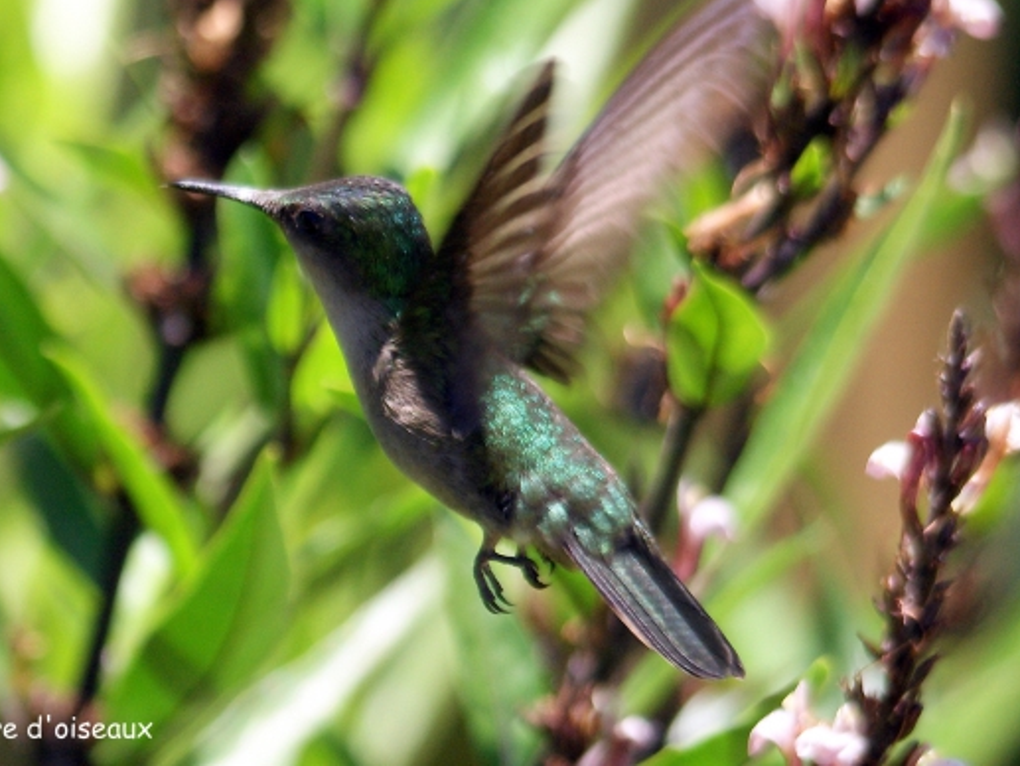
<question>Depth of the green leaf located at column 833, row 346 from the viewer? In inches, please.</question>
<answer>11.2 in.</answer>
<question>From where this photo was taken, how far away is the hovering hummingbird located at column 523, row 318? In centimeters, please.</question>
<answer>26.2 cm.</answer>
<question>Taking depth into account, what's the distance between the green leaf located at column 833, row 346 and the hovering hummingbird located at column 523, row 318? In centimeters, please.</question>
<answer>4.4 cm.</answer>
